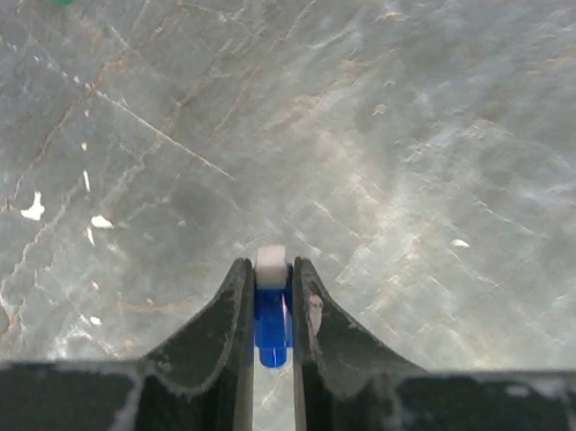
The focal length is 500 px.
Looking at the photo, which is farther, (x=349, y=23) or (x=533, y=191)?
(x=533, y=191)

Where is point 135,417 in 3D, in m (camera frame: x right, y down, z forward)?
(-0.011, 0.015, 0.037)

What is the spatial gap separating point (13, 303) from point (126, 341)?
4.7 centimetres

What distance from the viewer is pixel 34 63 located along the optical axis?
177 mm

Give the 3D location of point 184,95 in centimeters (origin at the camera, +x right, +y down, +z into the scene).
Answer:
(-4.0, -4.7, 19.1)

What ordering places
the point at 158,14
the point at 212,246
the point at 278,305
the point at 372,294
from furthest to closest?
the point at 372,294 → the point at 212,246 → the point at 158,14 → the point at 278,305

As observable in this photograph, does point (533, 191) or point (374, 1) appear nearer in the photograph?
point (374, 1)

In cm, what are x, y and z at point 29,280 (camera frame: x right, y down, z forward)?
(-10.2, 2.6, 19.6)

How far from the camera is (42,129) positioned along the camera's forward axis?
0.18 m

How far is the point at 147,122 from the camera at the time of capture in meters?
0.19

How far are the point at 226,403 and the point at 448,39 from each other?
0.19m

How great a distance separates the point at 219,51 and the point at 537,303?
0.20 m

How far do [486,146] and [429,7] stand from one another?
66 mm

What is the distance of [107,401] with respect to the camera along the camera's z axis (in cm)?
3.3

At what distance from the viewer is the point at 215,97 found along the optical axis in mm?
194

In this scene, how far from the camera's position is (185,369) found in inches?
2.90

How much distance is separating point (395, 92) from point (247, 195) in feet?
0.25

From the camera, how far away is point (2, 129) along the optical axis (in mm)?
181

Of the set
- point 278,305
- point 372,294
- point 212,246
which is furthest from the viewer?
point 372,294

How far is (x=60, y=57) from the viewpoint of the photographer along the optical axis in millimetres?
179

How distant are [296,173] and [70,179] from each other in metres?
0.09

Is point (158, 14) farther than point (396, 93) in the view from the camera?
No

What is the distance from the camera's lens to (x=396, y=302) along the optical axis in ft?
0.77
